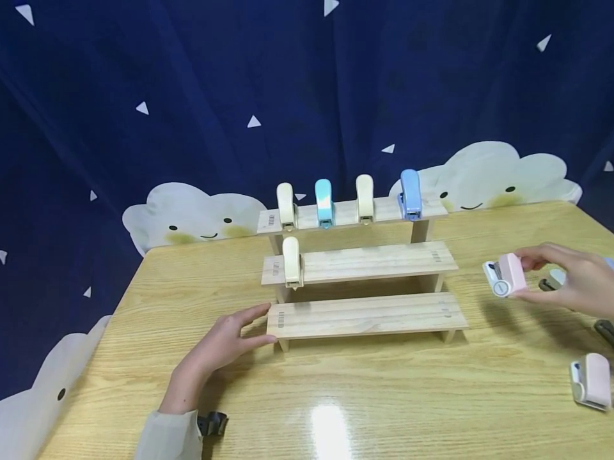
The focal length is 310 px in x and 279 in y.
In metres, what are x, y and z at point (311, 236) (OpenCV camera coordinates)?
(0.011, 0.016, 0.736)

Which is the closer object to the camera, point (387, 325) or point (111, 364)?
point (387, 325)

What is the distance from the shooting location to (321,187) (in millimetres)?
477

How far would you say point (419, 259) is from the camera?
1.563ft

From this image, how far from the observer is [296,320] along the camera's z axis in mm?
482

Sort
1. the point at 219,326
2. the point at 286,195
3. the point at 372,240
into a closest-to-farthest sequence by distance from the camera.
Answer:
the point at 219,326
the point at 286,195
the point at 372,240

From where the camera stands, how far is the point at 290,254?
0.453 meters

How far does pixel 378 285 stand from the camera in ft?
1.889

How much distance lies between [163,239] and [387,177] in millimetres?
543

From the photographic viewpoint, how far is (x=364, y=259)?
0.485m

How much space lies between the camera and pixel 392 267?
470 millimetres

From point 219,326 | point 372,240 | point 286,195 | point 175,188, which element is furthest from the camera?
point 372,240

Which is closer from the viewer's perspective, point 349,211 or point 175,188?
point 349,211

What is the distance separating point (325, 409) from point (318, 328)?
0.116 metres

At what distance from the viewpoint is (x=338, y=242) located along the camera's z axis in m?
0.694

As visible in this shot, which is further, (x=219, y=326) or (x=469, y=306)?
(x=469, y=306)

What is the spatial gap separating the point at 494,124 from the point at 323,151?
29.9 cm

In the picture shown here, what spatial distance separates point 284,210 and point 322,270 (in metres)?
0.120

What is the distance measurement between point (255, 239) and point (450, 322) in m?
0.454

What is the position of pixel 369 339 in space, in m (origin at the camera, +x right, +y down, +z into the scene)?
(0.101, 0.196, 0.498)

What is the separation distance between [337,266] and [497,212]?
0.455m

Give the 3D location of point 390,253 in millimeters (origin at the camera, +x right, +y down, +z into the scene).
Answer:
(132, 41, 491)

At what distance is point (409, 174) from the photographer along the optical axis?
0.461 meters
